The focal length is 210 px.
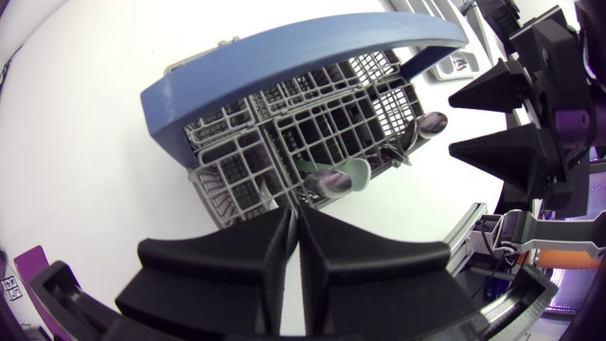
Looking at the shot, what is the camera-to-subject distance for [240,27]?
28.4cm

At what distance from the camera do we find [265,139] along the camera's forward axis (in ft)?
0.49

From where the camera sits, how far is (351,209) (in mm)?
291

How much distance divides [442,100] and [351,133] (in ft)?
1.18

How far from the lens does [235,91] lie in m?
0.06

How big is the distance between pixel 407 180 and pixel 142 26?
0.52 metres

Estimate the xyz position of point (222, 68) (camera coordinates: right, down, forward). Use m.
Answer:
(-0.021, -0.025, 0.056)

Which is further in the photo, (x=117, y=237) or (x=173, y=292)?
(x=117, y=237)

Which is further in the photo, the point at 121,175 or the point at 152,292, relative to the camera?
the point at 121,175

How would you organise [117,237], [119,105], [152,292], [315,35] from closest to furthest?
[152,292]
[315,35]
[117,237]
[119,105]

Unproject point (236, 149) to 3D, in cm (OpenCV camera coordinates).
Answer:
(-3.8, -0.4, 13.9)

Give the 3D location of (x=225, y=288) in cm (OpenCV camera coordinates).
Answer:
(-1.4, 2.8, 3.7)

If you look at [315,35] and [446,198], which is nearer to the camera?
[315,35]

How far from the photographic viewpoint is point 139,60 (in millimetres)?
239

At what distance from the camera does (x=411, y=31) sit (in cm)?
7.1

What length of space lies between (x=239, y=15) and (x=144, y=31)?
0.534ft

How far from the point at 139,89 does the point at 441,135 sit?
1.753 feet

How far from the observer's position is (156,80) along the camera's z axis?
0.24m

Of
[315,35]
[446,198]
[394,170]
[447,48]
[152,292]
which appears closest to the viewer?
[152,292]

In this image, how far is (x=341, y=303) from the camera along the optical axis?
34mm

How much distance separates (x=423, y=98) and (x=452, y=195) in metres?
0.21

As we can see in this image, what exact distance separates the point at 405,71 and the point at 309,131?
0.12m

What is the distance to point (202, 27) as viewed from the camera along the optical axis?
26.9cm
